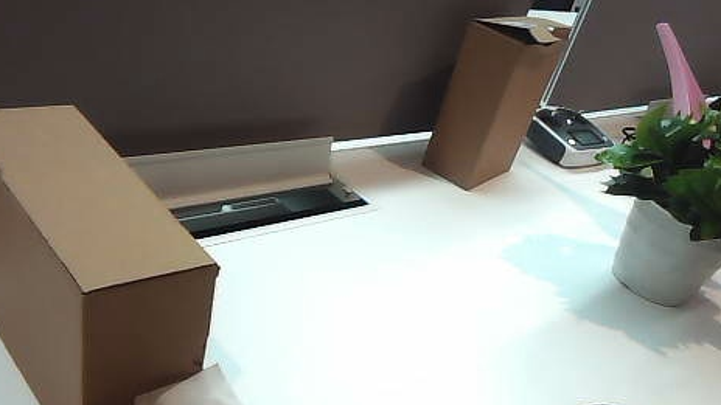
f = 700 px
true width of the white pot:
12.4cm
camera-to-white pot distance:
96.4cm
